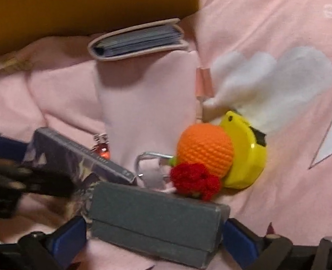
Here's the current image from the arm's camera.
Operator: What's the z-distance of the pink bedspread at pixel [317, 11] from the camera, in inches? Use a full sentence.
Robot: In camera coordinates, the pink bedspread at pixel [317, 11] has a depth of 6.7 in.
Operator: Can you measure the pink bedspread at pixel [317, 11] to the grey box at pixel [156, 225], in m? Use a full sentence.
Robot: The grey box at pixel [156, 225] lies at a distance from the pink bedspread at pixel [317, 11] of about 0.198 m.
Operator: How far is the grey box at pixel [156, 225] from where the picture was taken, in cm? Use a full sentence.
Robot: The grey box at pixel [156, 225] is at a depth of 12.3 cm.
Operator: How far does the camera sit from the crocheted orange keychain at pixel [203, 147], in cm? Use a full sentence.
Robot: The camera is separated from the crocheted orange keychain at pixel [203, 147] by 17.1 cm.
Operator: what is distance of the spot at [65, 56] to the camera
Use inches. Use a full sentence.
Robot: In camera coordinates, the spot at [65, 56] has a depth of 9.9 in.
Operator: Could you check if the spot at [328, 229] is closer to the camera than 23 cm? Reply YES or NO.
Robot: YES.
